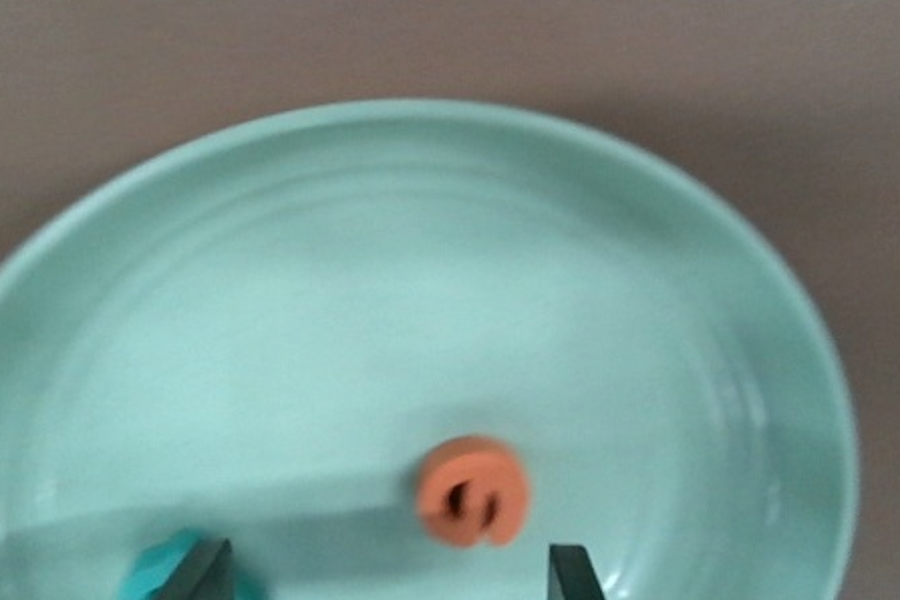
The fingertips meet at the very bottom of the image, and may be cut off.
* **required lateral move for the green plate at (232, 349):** Left
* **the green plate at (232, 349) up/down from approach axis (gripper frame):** 4.8 centimeters up
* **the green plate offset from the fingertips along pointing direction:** 0.6 centimeters
